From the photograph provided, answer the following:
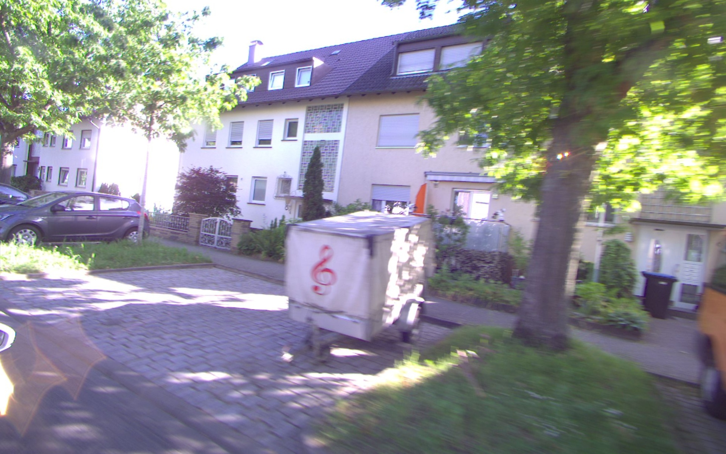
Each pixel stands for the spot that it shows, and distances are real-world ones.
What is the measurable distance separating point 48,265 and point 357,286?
6381 millimetres

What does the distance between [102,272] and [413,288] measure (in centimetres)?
619

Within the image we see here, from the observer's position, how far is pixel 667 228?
34.6ft

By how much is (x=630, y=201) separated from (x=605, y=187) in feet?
1.24

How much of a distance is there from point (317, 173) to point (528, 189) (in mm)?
9690

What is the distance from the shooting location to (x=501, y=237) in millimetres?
11218

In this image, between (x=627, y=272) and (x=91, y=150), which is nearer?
(x=627, y=272)

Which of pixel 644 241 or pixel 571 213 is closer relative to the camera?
pixel 571 213

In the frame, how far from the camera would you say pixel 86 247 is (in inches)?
349

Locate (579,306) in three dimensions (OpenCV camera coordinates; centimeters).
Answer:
(465, 143, 805)

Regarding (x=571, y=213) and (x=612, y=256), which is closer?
(x=571, y=213)

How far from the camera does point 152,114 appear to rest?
9.40 meters

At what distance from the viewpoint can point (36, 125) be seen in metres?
14.0

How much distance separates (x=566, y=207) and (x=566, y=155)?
1.94ft

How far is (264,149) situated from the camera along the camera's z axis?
18.6m

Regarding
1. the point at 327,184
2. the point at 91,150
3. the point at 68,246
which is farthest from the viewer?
the point at 91,150

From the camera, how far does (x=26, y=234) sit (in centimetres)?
882

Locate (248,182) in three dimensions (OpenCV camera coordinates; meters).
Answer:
(-5.98, -2.68, 19.17)

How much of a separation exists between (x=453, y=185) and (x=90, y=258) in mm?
10965

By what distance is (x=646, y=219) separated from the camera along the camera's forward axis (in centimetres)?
1072

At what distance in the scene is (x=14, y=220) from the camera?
8.62m

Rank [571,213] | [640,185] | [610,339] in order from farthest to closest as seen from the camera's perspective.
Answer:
[610,339], [640,185], [571,213]

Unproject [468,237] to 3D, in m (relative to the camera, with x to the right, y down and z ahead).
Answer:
(3.29, 0.01, 11.81)
